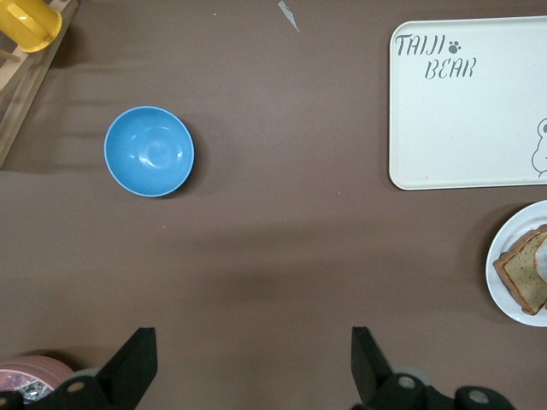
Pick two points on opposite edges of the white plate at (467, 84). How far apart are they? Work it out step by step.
Physical size ≈ 26.6 cm
Edge pixels: (468, 20), (468, 186)
Size in pixels = 186 - 20 = 166 px
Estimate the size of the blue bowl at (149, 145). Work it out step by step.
Physical size ≈ 13.5 cm
Edge pixels: (149, 106), (149, 196)
Size in pixels = 196 - 106 = 90 px
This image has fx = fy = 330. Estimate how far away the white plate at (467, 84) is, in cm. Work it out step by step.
Distance from the camera = focal length · physical size / size in pixels = 330 · 26.6 / 166 = 52.9 cm
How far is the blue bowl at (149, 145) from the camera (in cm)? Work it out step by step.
Distance from the camera = focal length · physical size / size in pixels = 330 · 13.5 / 90 = 49.5 cm
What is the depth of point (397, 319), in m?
0.586
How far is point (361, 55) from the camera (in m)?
0.528
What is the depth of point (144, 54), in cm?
52.2
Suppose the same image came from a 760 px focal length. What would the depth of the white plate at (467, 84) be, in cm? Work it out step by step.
Distance from the camera = focal length · physical size / size in pixels = 760 · 26.6 / 166 = 121.8 cm
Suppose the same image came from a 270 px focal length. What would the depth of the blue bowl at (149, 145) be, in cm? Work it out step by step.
Distance from the camera = focal length · physical size / size in pixels = 270 · 13.5 / 90 = 40.5 cm
